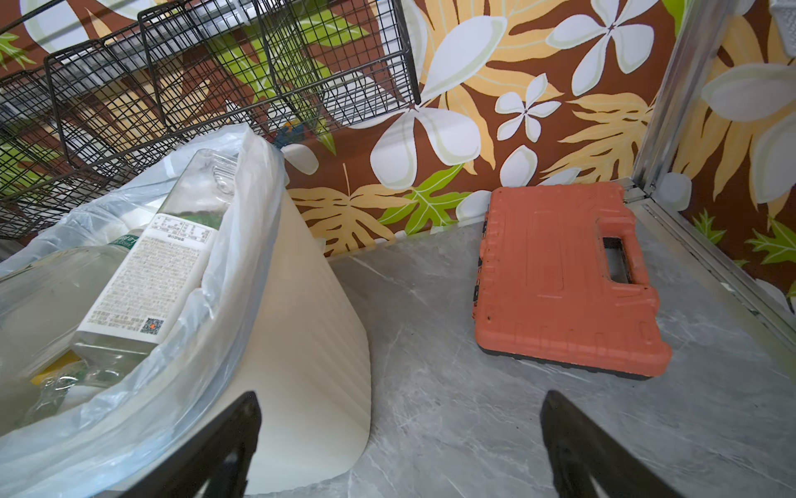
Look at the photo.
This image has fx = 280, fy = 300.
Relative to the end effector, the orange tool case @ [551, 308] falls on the right.
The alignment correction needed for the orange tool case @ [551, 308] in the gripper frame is 181 mm to the right and 119 mm down.
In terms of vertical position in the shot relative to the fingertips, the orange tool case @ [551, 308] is further up.
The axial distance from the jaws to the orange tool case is 204 mm.
